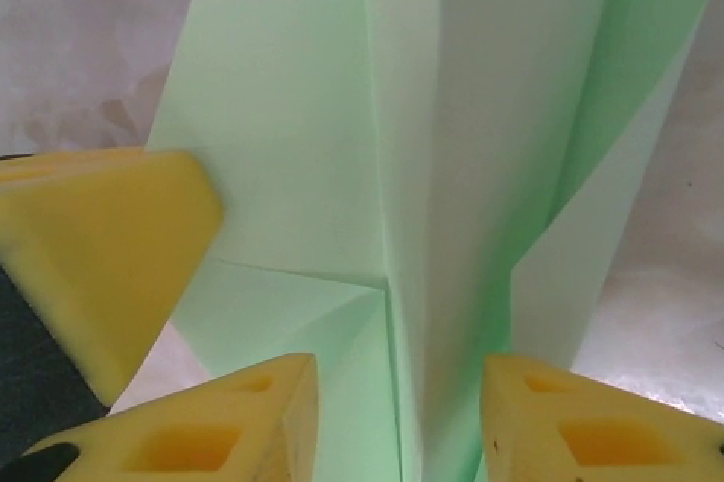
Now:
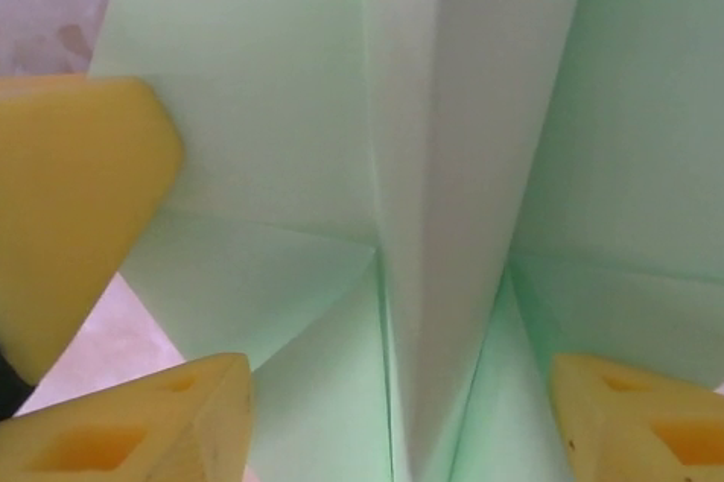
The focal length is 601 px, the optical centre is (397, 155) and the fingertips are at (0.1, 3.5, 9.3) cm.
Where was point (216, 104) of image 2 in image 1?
[248, 170]
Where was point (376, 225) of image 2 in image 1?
[384, 272]
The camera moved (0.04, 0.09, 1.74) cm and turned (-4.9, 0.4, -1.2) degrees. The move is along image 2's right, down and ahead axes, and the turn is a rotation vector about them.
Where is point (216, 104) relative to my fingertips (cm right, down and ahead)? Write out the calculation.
Match in image 1: (248, 170)
Lens distortion: small
With the camera's turn undone = (248, 170) rotated by (4.9, -0.4, 1.2) degrees = (244, 115)
Parallax in x = 244 - 216 = 28 px
Pixels from centre = 244 - 397 = -153 px
Depth = (focal length * move right - pixels from centre * move ahead) / parallax = (601 * 0.04 - (-153) * 1.74) / 28 = (24.04 - (-266.22)) / 28 = 290.26 / 28 = 10.4 cm
Right of the camera = (x - centre x) * depth / focal length = (216 - 397) * 10.4 / 601 = -3.1 cm
Down from the camera = (y - centre y) * depth / focal length = (104 - 155) * 10.4 / 601 = -0.9 cm
Offset = (right, down, depth) - fingertips = (-3.1, -0.9, 10.4) - (0.1, 3.5, 9.3) = (-3.2, -4.4, 1.1) cm
If I closed now, would that point be between the fingertips? no
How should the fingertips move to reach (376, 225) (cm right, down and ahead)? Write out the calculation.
Match in image 1: (384, 272)
Lens distortion: small
With the camera's turn undone = (384, 272) rotated by (4.9, -0.4, 1.2) degrees = (378, 219)
Parallax in y = 219 - 225 = -6 px, too small to triangulate
Depth by eye ~ 9.6 cm
Right of the camera = (x - centre x) * depth / focal length = (376 - 397) * 9.6 / 601 = -0.3 cm
Down from the camera = (y - centre y) * depth / focal length = (225 - 155) * 9.6 / 601 = 1.1 cm
Offset = (right, down, depth) - fingertips = (-0.3, 1.1, 9.6) - (0.1, 3.5, 9.3) = (-0.4, -2.4, 0.3) cm
If I closed now, would that point be between the fingertips? no
